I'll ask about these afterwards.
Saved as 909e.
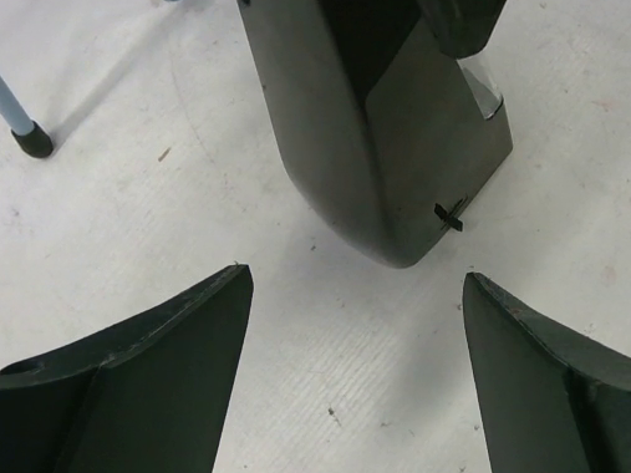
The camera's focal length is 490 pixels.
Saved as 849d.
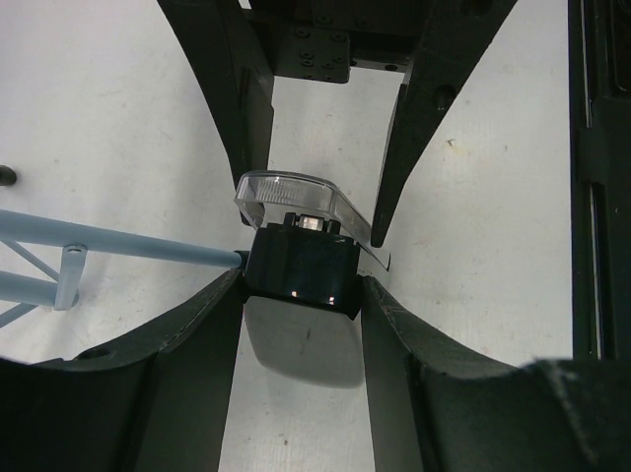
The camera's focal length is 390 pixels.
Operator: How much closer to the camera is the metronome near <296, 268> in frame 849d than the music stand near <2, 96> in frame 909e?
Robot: 0.179 metres.
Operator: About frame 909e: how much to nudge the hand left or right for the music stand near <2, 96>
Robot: Left by 0.234 metres.
